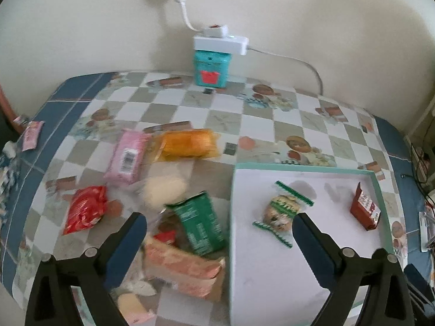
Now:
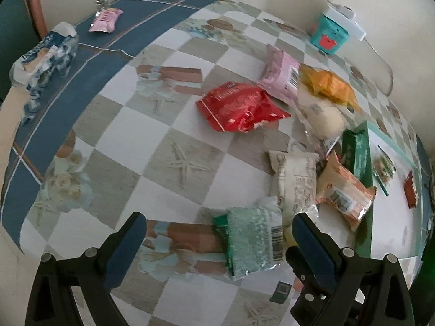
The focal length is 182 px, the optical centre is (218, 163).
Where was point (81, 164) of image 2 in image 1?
[30, 252]
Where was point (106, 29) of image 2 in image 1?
[31, 146]
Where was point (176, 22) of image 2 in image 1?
[70, 127]
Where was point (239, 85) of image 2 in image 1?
[81, 192]
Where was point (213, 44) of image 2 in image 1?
[88, 143]
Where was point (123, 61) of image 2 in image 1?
[40, 177]
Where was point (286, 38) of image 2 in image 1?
[161, 97]
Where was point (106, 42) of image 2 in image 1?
[34, 158]
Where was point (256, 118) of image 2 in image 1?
[90, 217]
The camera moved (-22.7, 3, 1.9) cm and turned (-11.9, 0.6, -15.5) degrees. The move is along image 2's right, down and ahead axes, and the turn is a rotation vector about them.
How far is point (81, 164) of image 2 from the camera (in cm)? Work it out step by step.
In image 1: (30, 252)
Lens distortion: too large to triangulate
Estimated depth ≈ 15.4 cm
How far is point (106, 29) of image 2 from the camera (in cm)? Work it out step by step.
In image 1: (31, 146)
Lens distortion: too large to triangulate
Estimated depth ≈ 21.5 cm
